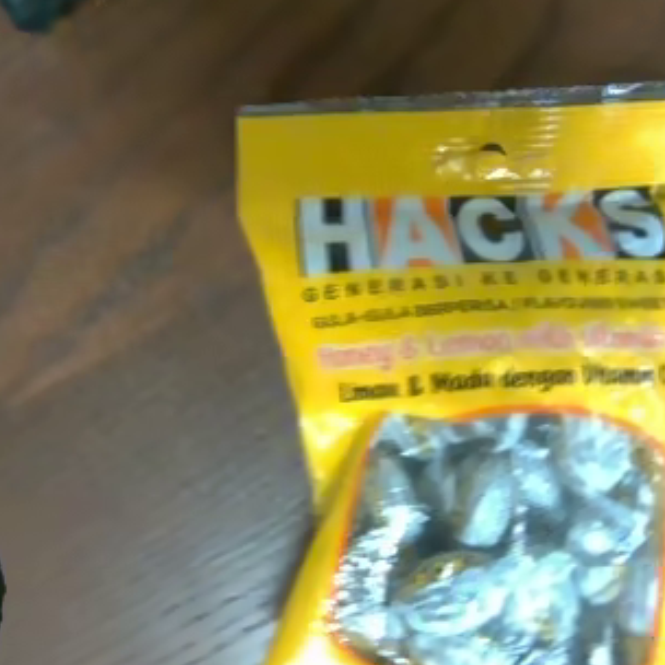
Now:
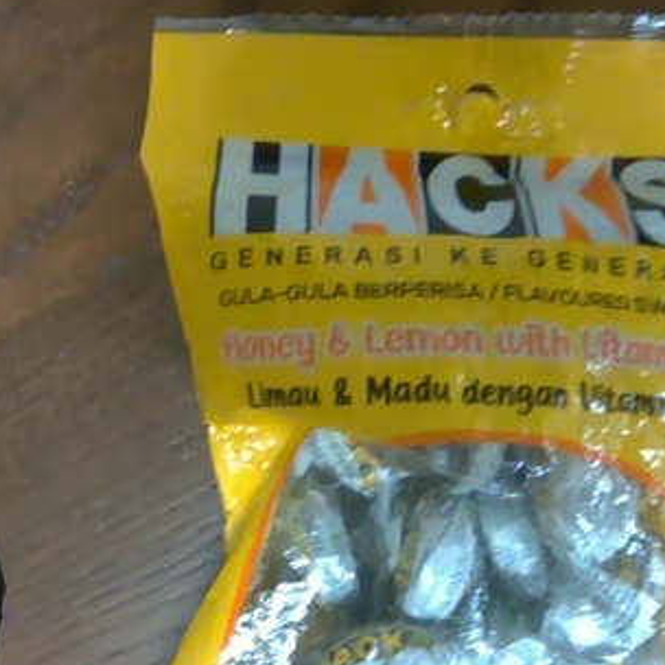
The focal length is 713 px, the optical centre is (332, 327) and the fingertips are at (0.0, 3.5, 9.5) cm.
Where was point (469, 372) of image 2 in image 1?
[503, 364]
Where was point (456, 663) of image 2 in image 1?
[505, 574]
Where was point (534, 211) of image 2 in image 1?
[539, 238]
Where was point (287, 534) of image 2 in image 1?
[370, 493]
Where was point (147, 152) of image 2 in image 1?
[243, 212]
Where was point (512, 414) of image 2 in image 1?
[536, 392]
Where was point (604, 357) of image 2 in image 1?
[597, 345]
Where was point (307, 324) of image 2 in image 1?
[383, 338]
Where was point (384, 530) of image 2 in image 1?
[439, 484]
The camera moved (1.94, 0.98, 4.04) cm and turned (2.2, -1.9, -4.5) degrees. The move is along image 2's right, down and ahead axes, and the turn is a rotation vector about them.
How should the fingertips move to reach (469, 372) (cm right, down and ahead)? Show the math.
In image 1: (503, 364)
Lens distortion: small
Without the rotation = (503, 364) rotated by (-2.2, 1.9, 4.5) degrees = (524, 406)
Shift in x = 524 - 469 = 55 px
Pixels from centre = 524 - 332 = 192 px
Depth = (focal length × move right - pixels from centre × move ahead) / shift = (713 × 1.94 - 192 × 4.04) / 55 = (1383.22 - 775.68) / 55 = 607.54 / 55 = 11.0 cm
Right of the camera = (x - centre x) × depth / focal length = (469 - 332) × 11.0 / 713 = 2.1 cm
Down from the camera = (y - centre y) × depth / focal length = (372 - 327) × 11.0 / 713 = 0.7 cm
Offset = (right, down, depth) - fingertips = (2.1, 0.7, 11.0) - (0.0, 3.5, 9.5) = (2.1, -2.8, 1.5) cm
Would the fingertips close on that exact spot? no
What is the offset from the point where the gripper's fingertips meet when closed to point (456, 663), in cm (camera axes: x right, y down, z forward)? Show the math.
In image 1: (505, 574)
Lens distortion: small
Without the rotation = (505, 574) rotated by (-2.2, 1.9, 4.5) degrees = (511, 621)
Shift in x = 511 - 456 = 55 px
Pixels from centre = 511 - 332 = 179 px
Depth = (focal length × move right - pixels from centre × move ahead) / shift = (713 × 1.94 - 179 × 4.04) / 55 = (1383.22 - 723.16) / 55 = 660.06 / 55 = 12.0 cm
Right of the camera = (x - centre x) × depth / focal length = (456 - 332) × 12.0 / 713 = 2.1 cm
Down from the camera = (y - centre y) × depth / focal length = (663 - 327) × 12.0 / 713 = 5.7 cm
Offset = (right, down, depth) - fingertips = (2.1, 5.7, 12.0) - (0.0, 3.5, 9.5) = (2.1, 2.2, 2.5) cm
Would the fingertips close on that exact spot? no
